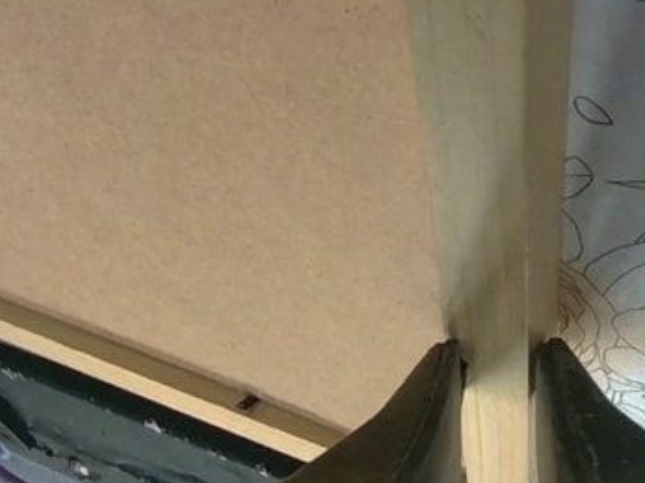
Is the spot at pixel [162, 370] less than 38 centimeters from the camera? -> Yes.
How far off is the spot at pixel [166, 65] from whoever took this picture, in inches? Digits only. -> 5.5
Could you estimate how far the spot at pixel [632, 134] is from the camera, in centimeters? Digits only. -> 10.6
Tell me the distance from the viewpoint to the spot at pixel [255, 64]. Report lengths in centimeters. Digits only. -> 12.8
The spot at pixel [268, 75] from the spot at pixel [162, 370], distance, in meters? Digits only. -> 0.136
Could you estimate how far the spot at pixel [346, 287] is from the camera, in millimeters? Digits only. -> 161
